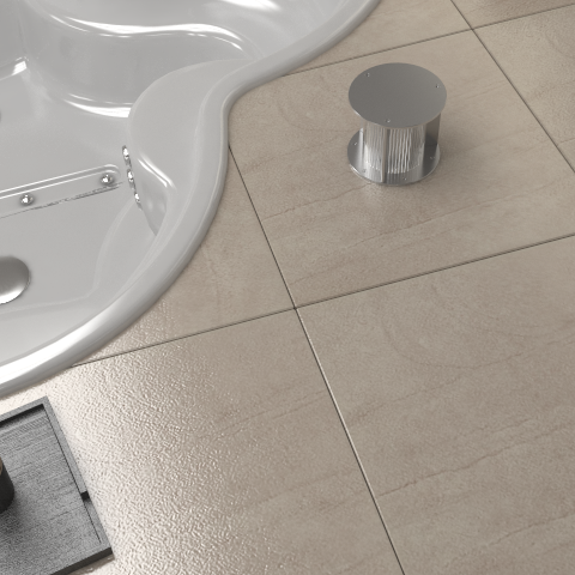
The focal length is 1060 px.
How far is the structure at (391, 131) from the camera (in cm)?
170.4
